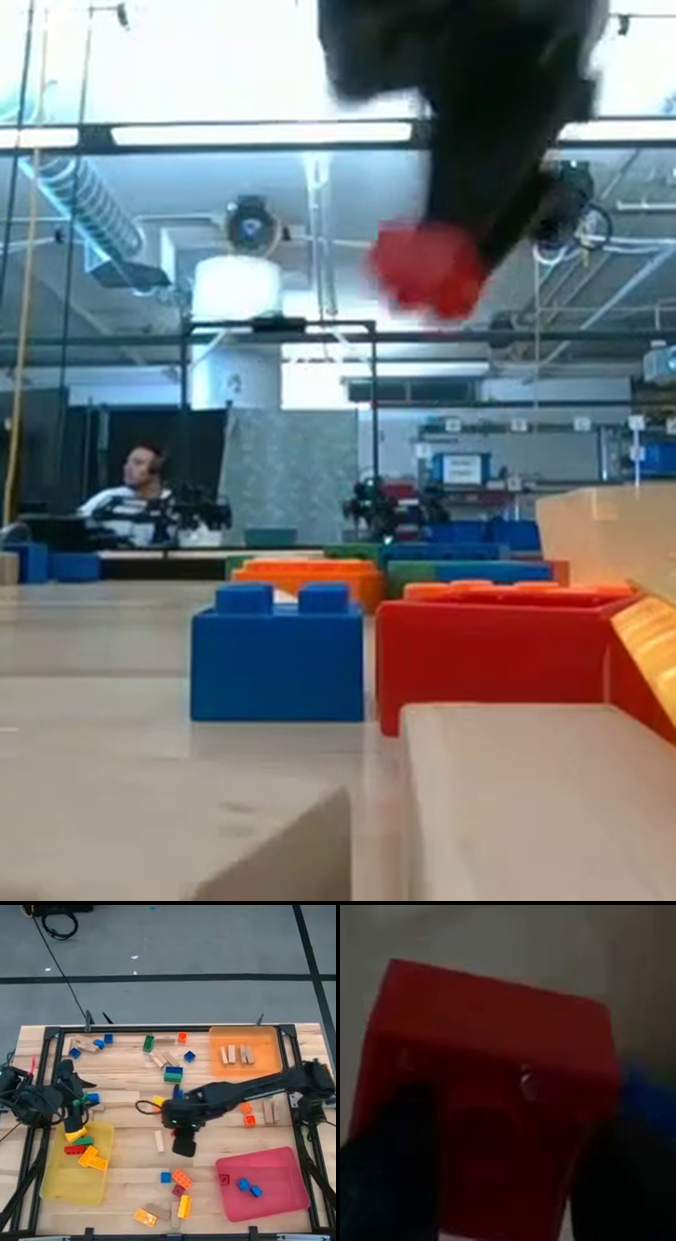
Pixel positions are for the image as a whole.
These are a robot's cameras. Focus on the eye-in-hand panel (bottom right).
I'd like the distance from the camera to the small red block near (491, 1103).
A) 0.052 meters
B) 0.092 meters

B)

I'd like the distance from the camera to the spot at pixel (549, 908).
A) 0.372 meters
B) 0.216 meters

B)

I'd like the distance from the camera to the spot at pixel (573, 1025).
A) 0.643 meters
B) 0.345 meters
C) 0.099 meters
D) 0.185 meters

C)

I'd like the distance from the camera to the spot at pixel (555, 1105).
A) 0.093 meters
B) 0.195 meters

A)

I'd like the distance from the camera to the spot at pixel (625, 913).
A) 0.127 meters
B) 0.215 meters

B)

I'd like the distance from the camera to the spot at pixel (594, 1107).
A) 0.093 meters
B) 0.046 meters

A)

